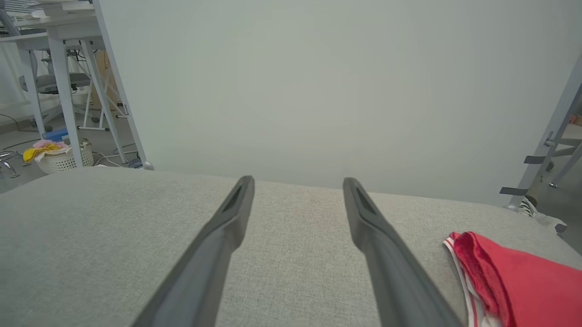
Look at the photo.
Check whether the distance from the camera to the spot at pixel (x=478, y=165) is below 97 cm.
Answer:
Yes.
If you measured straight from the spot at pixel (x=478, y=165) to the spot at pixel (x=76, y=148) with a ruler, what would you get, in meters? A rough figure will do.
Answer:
About 1.66 m.
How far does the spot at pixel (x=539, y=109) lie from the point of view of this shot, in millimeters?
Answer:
About 467 mm.
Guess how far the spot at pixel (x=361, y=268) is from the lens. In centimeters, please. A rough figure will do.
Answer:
About 26 cm.
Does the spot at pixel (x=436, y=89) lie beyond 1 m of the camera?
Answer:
No.
